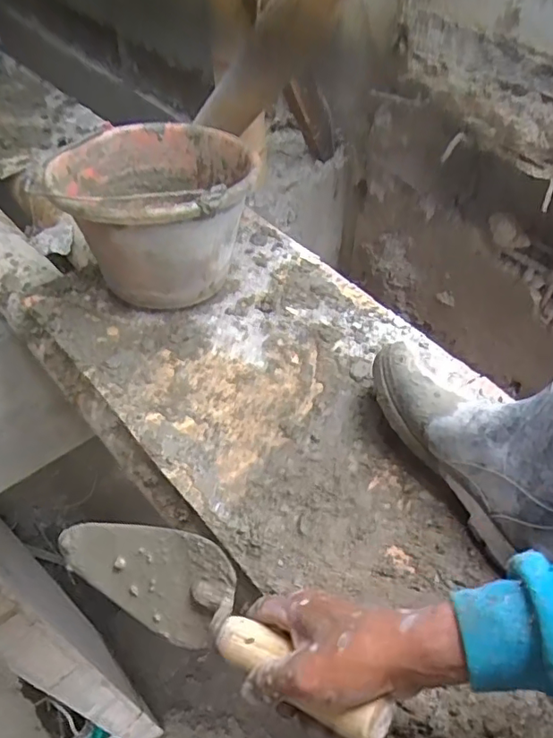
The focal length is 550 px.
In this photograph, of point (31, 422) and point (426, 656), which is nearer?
point (426, 656)

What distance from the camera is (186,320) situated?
70.9 centimetres

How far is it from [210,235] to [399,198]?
678mm

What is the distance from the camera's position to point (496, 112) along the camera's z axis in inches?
33.52

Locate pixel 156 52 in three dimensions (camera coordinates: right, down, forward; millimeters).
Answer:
(-311, -816, 1427)

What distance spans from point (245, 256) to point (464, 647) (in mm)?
600

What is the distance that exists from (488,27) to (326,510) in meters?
0.724

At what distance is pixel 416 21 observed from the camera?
859 millimetres

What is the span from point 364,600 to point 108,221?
0.440m

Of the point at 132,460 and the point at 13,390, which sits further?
the point at 13,390

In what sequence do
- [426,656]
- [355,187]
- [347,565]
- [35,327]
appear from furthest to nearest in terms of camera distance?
1. [355,187]
2. [35,327]
3. [347,565]
4. [426,656]

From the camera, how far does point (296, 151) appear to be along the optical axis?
115.1cm

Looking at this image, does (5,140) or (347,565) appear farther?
(5,140)

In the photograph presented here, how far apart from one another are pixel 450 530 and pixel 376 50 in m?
0.790

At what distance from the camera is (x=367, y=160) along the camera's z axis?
3.766ft

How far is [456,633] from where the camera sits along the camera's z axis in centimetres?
30.5

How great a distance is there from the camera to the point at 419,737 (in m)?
0.425

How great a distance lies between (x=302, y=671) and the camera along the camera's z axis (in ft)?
1.044

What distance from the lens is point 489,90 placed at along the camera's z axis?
33.18 inches

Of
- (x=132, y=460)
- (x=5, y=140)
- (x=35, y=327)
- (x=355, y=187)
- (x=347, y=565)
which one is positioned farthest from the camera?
(x=355, y=187)

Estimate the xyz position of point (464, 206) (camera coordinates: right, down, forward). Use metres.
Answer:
(0.365, -0.315, 1.071)

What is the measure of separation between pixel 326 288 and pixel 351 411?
20.6 centimetres

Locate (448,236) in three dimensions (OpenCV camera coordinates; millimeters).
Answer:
(340, -260, 1091)
